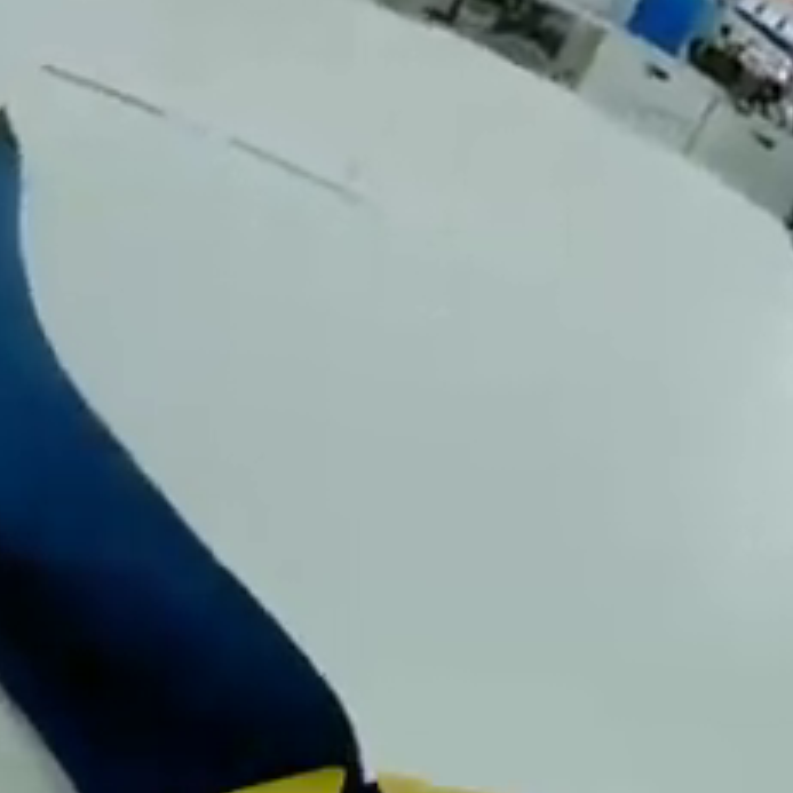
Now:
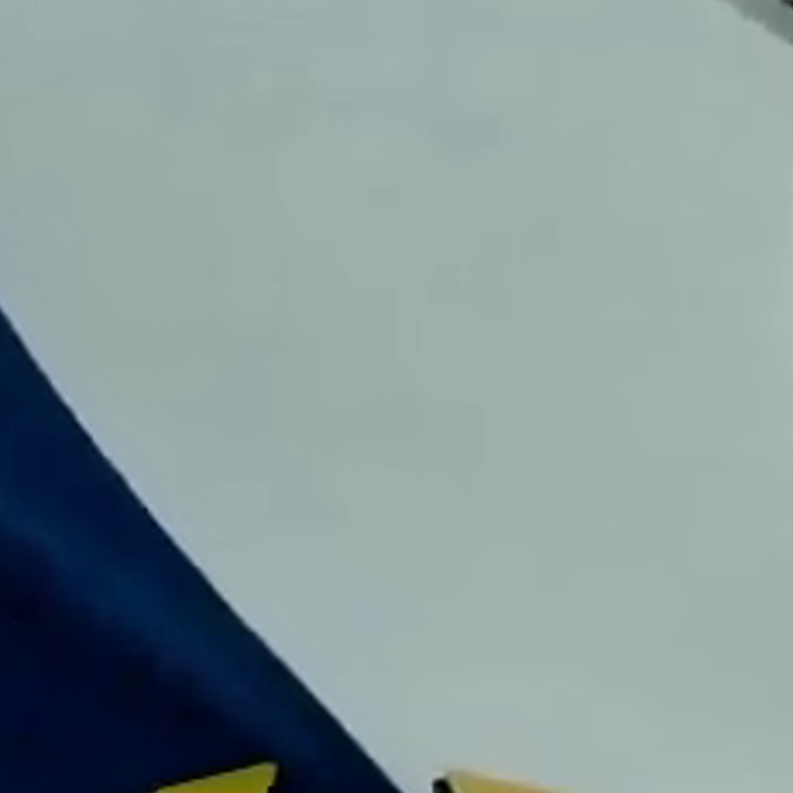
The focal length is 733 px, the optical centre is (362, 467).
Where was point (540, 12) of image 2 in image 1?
[570, 219]
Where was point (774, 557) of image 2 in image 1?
[742, 646]
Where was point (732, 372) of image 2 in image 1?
[715, 526]
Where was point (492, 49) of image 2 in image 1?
[543, 266]
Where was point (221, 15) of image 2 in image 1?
[353, 235]
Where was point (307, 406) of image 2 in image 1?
[476, 557]
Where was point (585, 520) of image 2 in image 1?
[631, 625]
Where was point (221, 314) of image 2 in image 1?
[417, 495]
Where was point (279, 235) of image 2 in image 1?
[439, 438]
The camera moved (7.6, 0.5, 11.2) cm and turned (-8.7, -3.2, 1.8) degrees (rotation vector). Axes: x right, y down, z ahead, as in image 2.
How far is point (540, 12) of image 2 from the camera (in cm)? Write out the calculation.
Same point in image 1: (570, 219)
Lens distortion: too large to triangulate
Depth ≈ 39.9 cm
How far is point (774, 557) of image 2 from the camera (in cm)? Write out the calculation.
Same point in image 1: (742, 646)
Lens distortion: too large to triangulate
Depth ≈ 19.7 cm
